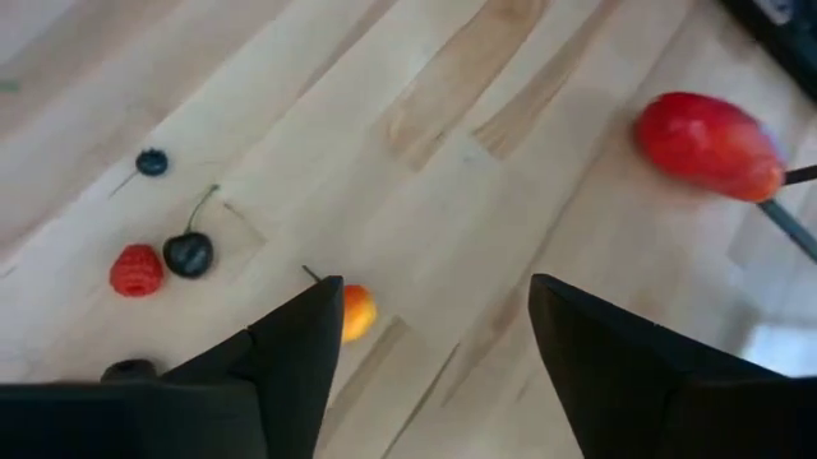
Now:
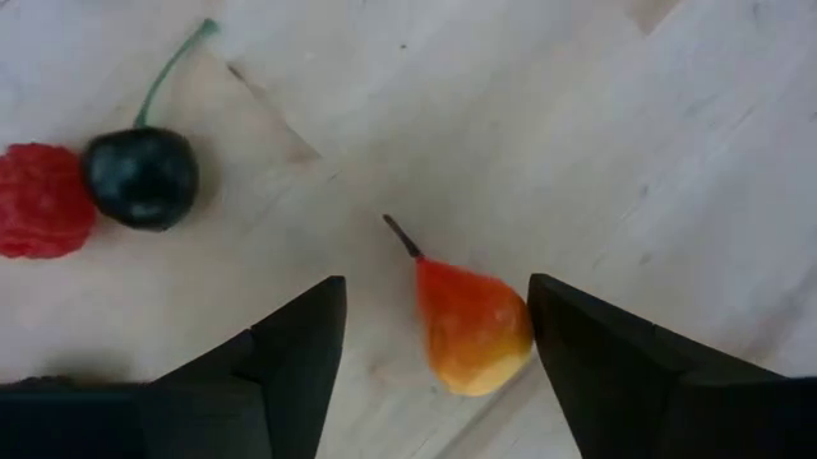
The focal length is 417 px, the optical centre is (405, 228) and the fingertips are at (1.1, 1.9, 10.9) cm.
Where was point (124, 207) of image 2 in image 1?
[183, 267]
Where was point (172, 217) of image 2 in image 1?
[202, 271]
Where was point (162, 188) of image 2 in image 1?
[200, 258]
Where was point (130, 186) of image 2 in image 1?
[187, 258]
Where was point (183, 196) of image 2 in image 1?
[207, 262]
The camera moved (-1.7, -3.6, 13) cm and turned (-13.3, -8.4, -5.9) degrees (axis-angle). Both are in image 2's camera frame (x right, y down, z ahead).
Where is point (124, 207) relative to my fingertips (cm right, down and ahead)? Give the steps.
Match in image 1: (183, 267)
Lens distortion: small
Corrected for the turn = (183, 267) rotated by (13.3, 8.4, 5.9) degrees = (257, 151)
Parallax in x = 257 - 124 = 133 px
Pixels from centre = 257 - 405 = -148 px
Depth = (focal length * move right - pixels from centre * move ahead) / parallax = (417 * (-1.7) - (-148) * 13) / 133 = (-708.9 - (-1924)) / 133 = 1215.1 / 133 = 9.1 cm
Right of the camera = (x - centre x) * depth / focal length = (124 - 405) * 9.1 / 417 = -6.1 cm
Down from the camera = (y - centre y) * depth / focal length = (207 - 228) * 9.1 / 417 = -0.5 cm
Offset = (right, down, depth) - fingertips = (-6.1, -0.5, 9.1) - (1.1, 1.9, 10.9) = (-7.2, -2.4, -1.8) cm
Between the fingers? no
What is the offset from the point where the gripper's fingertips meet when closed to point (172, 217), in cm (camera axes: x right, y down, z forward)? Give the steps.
Match in image 1: (202, 271)
Lens distortion: small
Corrected for the turn = (202, 271) rotated by (13.3, 8.4, 5.9) degrees = (274, 157)
Parallax in x = 274 - 172 = 102 px
Pixels from centre = 274 - 405 = -131 px
Depth = (focal length * move right - pixels from centre * move ahead) / parallax = (417 * (-1.7) - (-131) * 13) / 102 = (-708.9 - (-1703)) / 102 = 994.1 / 102 = 9.7 cm
Right of the camera = (x - centre x) * depth / focal length = (172 - 405) * 9.7 / 417 = -5.4 cm
Down from the camera = (y - centre y) * depth / focal length = (217 - 228) * 9.7 / 417 = -0.3 cm
Offset = (right, down, depth) - fingertips = (-5.4, -0.3, 9.7) - (1.1, 1.9, 10.9) = (-6.5, -2.2, -1.2) cm
Between the fingers? no
